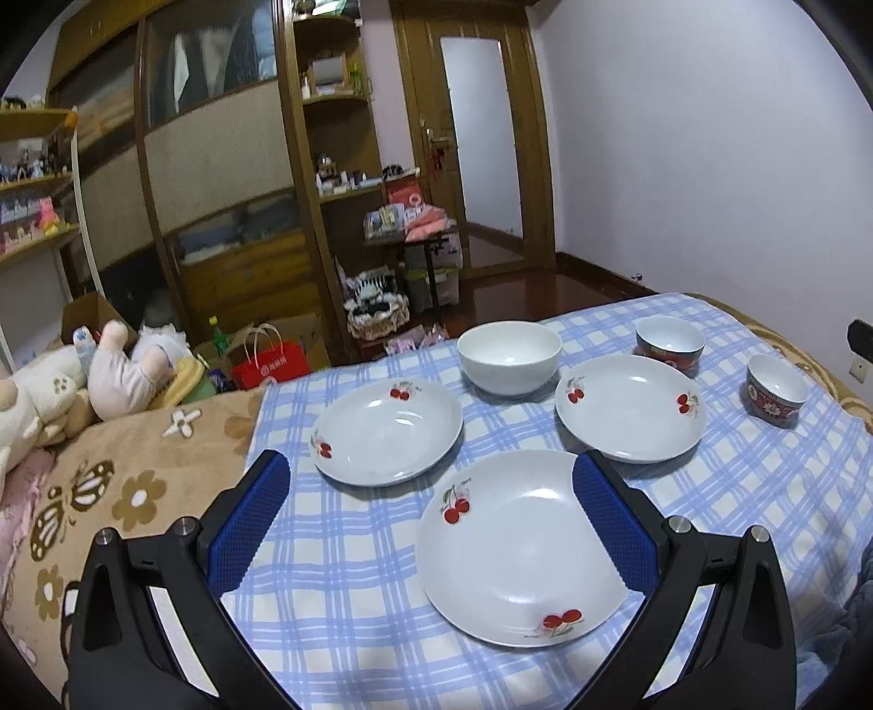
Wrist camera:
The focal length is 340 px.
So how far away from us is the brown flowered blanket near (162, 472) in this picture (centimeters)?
36.3cm

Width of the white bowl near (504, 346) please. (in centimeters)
11.9cm

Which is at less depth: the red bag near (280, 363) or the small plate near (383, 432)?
the small plate

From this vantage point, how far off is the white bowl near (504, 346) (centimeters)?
47.4cm

